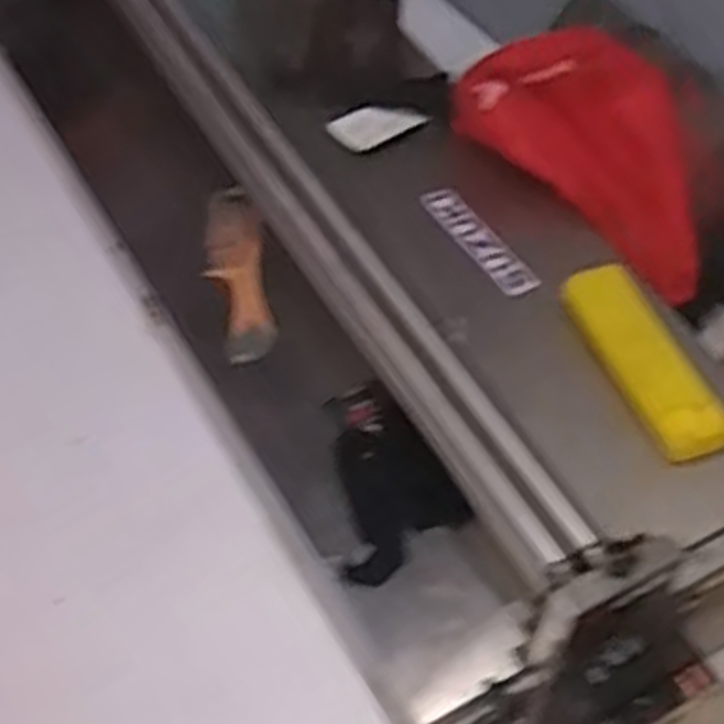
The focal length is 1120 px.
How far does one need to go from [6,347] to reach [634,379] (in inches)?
25.25

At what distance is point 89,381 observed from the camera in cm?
108.4

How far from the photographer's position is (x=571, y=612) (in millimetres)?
685

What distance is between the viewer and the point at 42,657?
945 millimetres

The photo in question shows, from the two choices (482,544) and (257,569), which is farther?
(257,569)

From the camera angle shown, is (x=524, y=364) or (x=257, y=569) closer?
(x=524, y=364)

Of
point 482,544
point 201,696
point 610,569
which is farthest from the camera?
point 201,696

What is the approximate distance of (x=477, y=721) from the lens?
0.82 meters

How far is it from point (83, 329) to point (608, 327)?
0.53 m

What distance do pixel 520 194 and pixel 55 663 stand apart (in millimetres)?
568

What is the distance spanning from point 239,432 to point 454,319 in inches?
9.31

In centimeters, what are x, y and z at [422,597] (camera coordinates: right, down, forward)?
(4.8, 18.3, 86.0)

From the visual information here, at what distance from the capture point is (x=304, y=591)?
96.3cm

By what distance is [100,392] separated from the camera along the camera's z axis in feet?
3.52

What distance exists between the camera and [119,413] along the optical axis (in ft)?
3.46

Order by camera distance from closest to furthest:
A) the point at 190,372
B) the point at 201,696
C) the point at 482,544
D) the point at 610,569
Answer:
the point at 610,569 → the point at 482,544 → the point at 201,696 → the point at 190,372

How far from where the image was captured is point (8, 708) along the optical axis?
930 millimetres

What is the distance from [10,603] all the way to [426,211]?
482 mm

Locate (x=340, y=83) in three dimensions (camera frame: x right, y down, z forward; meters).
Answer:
(-0.019, -0.256, 1.049)

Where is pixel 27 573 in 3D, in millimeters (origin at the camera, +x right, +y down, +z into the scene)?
(-281, 179, 953)

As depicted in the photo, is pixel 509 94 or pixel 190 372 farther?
pixel 190 372

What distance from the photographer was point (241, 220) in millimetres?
1095

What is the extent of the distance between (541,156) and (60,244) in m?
0.52
